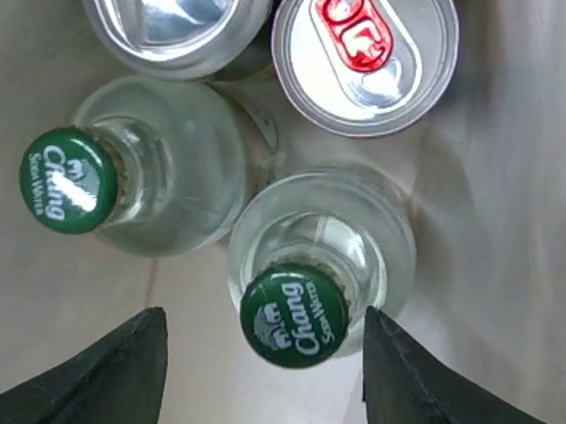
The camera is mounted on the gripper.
the green-capped bottle at 160,164 lateral offset from the fingertips	left: 3 centimetres
lens-to-green-capped bottle at 160,164 distance	18 centimetres
the green cap at 294,319 depth (from camera)	15 centimetres
